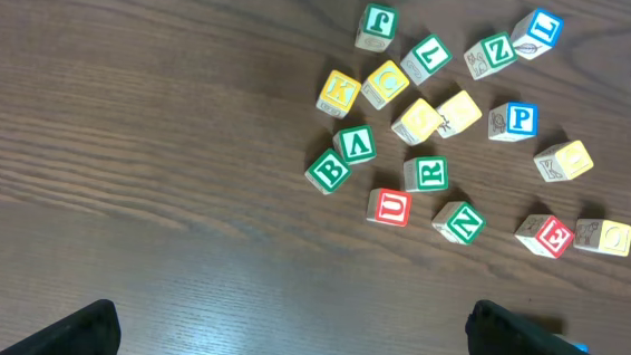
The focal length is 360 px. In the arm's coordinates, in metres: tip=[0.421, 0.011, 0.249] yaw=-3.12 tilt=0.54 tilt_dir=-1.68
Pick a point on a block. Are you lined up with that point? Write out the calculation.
Block: pixel (603, 236)
Where the gripper would land: (267, 250)
Error right in the image ~ 0.316 m
Error up in the image ~ 0.017 m
Image right, in the arm's axes = (cos(yaw), sin(yaw)) = (cos(-3.12), sin(-3.12)) = (-1.000, -0.022)
Image up, in the arm's axes = (-sin(yaw), cos(yaw)) = (0.022, -1.000)
Move = error right * image right + error up * image up = 0.316 * (-1.000, -0.022) + 0.017 * (0.022, -1.000) = (-0.316, -0.024) m
Goal = tip + move = (0.421, 0.011) + (-0.316, -0.024) = (0.105, -0.013) m
Distance to move = sqrt((-0.316)**2 + (-0.024)**2) = 0.317 m
Lined up (within 0.02 m)? 0.317 >= 0.02, so no
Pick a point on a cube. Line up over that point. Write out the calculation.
Cube: pixel (539, 29)
Where the gripper would land: (267, 250)
Error right in the image ~ 0.257 m
Error up in the image ~ 0.215 m
Image right, in the arm's axes = (cos(yaw), sin(yaw)) = (cos(-3.12), sin(-3.12)) = (-1.000, -0.022)
Image up, in the arm's axes = (-sin(yaw), cos(yaw)) = (0.022, -1.000)
Move = error right * image right + error up * image up = 0.257 * (-1.000, -0.022) + 0.215 * (0.022, -1.000) = (-0.252, -0.221) m
Goal = tip + move = (0.421, 0.011) + (-0.252, -0.221) = (0.169, -0.210) m
Distance to move = sqrt((-0.252)**2 + (-0.221)**2) = 0.335 m
Lined up to begin with (within 0.02 m)? 0.335 >= 0.02, so no
